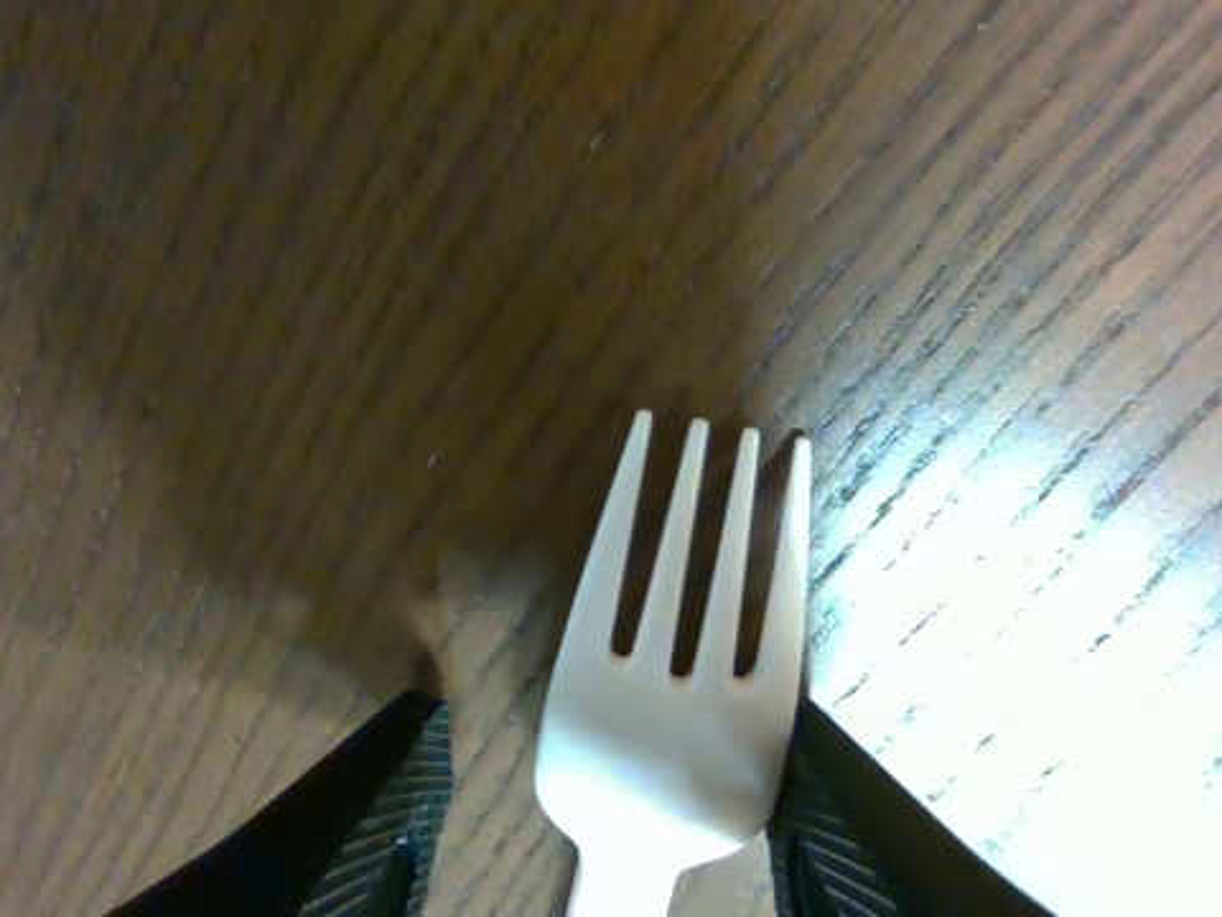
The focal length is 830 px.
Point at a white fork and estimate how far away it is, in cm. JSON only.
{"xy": [658, 742], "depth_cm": 8.6}
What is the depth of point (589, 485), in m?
0.083
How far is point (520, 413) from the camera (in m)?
0.080
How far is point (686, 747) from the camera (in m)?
0.086
